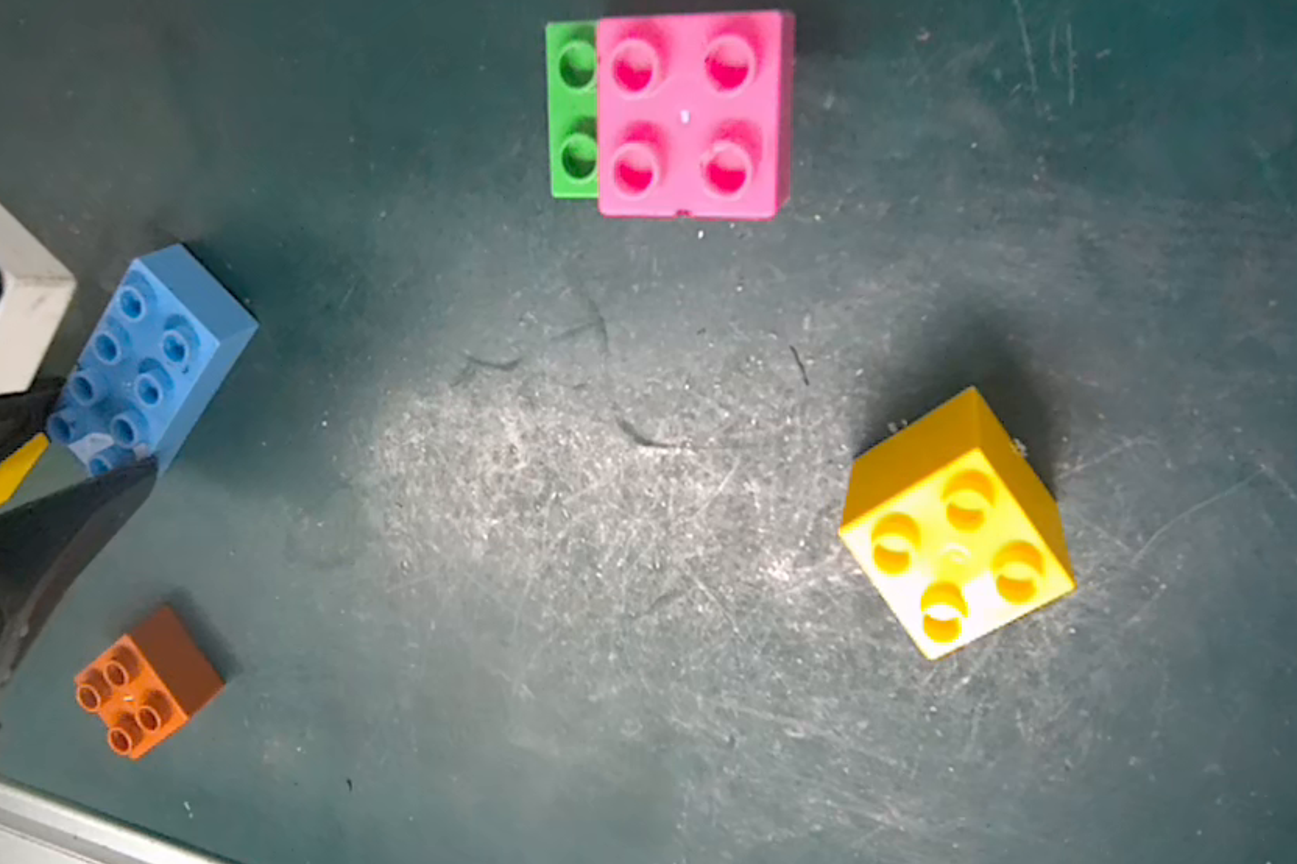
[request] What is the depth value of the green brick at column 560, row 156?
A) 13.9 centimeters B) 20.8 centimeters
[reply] B
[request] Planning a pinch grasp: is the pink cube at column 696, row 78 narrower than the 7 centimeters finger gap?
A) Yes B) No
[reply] A
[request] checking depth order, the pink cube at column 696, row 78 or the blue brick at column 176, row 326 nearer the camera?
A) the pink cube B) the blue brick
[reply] A
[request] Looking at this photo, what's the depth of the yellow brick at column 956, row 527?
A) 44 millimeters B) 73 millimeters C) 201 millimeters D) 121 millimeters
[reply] C
